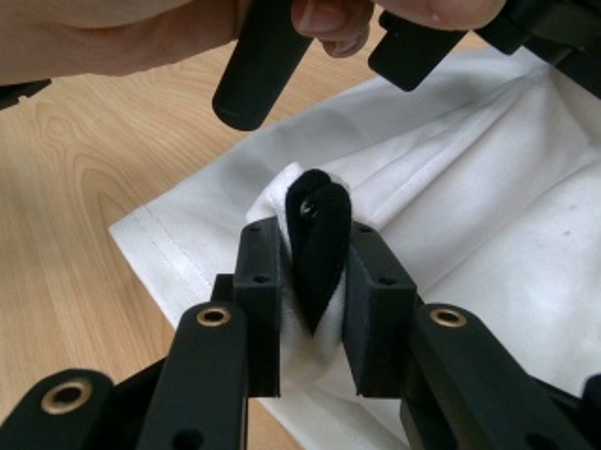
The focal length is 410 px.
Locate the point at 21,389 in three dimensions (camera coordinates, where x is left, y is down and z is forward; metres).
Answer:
(0.116, 0.068, 0.160)

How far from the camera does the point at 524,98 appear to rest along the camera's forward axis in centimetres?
15.9

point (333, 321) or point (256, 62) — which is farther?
point (256, 62)

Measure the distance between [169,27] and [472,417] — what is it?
0.401 ft

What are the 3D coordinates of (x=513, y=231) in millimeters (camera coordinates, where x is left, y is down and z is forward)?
(-81, 3, 162)

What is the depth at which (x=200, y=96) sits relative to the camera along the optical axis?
0.317 metres

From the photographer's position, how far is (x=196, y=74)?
35.0 centimetres

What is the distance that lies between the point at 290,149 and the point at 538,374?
0.144m

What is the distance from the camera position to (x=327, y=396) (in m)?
0.130

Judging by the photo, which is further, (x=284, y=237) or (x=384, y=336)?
(x=284, y=237)

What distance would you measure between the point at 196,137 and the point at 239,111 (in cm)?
12.7

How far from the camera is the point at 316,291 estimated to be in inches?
3.48

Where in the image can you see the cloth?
(472,216)

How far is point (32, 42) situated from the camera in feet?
0.334

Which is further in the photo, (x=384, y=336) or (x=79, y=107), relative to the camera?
(x=79, y=107)

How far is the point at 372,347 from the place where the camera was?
2.94 inches

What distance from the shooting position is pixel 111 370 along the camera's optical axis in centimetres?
15.8

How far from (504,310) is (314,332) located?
8.5 centimetres
